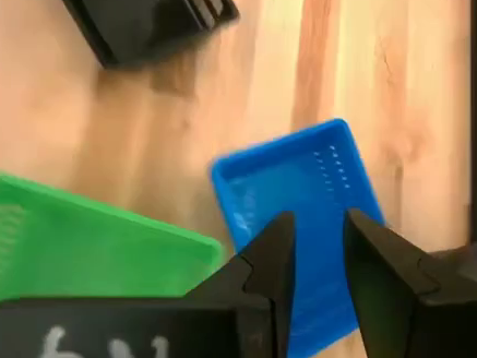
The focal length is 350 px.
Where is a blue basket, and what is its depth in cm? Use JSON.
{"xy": [299, 174], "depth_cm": 33.0}
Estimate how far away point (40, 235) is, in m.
0.26
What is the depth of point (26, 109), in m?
0.27
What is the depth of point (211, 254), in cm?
24.7
